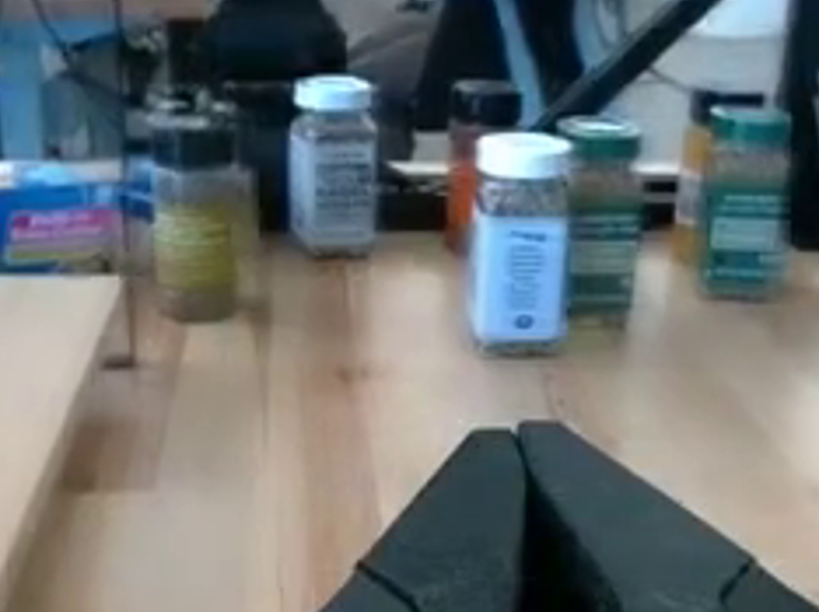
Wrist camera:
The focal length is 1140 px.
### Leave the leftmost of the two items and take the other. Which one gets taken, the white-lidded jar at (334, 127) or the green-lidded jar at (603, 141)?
the green-lidded jar

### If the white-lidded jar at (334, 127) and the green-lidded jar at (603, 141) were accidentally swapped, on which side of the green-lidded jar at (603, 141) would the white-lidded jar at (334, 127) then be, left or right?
right

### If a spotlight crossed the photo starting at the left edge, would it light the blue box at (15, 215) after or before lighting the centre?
before

